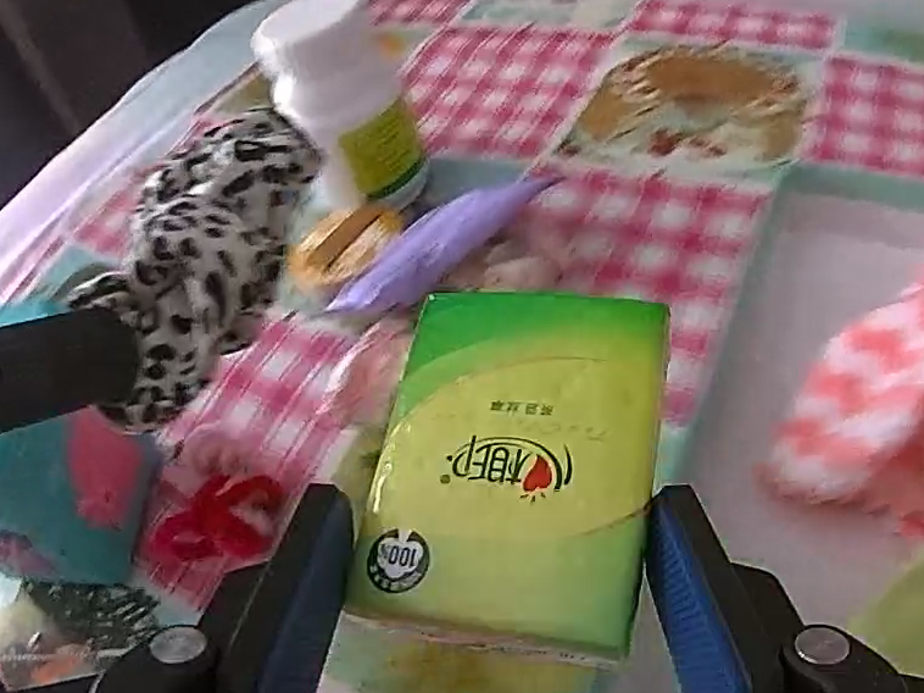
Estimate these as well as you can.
Question: Judging sizes from this photo as if everything were the same distance away, would you overestimate or underestimate the size of the purple packet seen at column 439, row 242 relative to the green tissue pack?
Answer: Underestimate.

Question: If the photo were flipped upside down, which of the green tissue pack or the purple packet seen at column 439, row 242 would end up nearer the top edge?
Answer: The green tissue pack.

